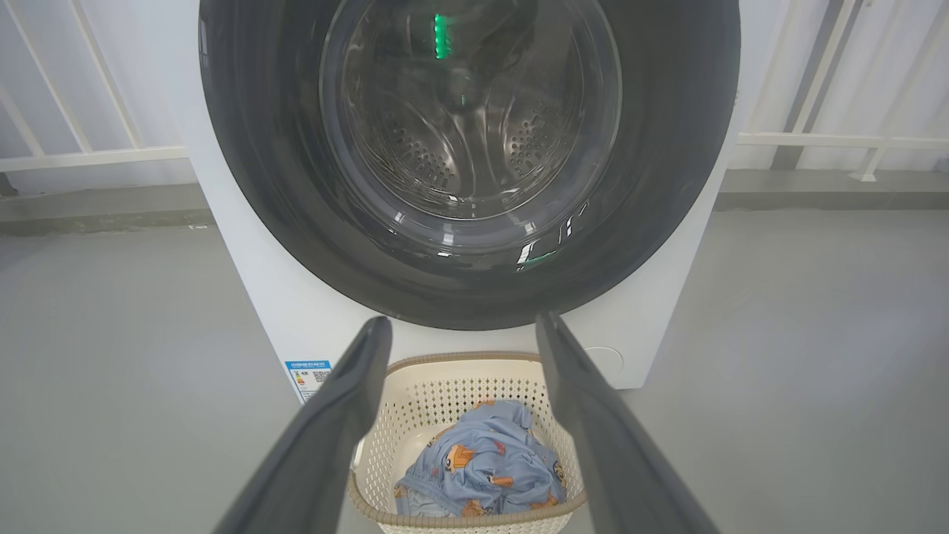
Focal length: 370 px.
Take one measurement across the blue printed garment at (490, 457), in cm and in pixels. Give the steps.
True size ≈ 18.8 cm
Endpoints: (415, 464), (554, 452)
Size in pixels = sqrt((554 - 415)^2 + (464 - 452)^2) = 140 px
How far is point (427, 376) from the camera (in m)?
0.532
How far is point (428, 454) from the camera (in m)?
0.481
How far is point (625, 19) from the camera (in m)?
0.306
